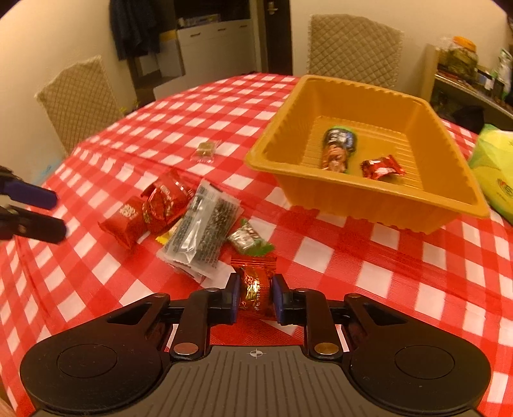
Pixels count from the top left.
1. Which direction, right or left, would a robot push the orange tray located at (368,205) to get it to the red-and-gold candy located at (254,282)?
Left.
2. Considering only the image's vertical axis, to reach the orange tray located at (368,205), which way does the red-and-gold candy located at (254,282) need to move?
Up.
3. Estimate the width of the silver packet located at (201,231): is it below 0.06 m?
Yes.
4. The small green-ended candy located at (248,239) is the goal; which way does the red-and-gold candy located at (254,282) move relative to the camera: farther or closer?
Farther.
